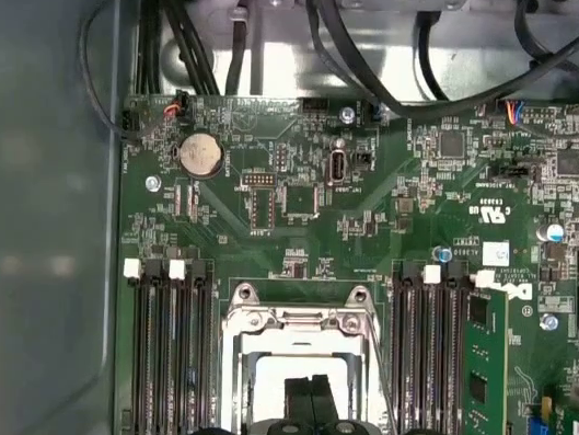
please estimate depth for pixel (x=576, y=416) It's about 182 mm away.
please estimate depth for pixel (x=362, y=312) It's about 206 mm away.
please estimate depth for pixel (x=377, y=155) It's about 214 mm away.
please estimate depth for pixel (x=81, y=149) It's about 177 mm away.
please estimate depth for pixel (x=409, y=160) It's about 214 mm away.
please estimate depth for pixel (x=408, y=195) It's about 213 mm away.
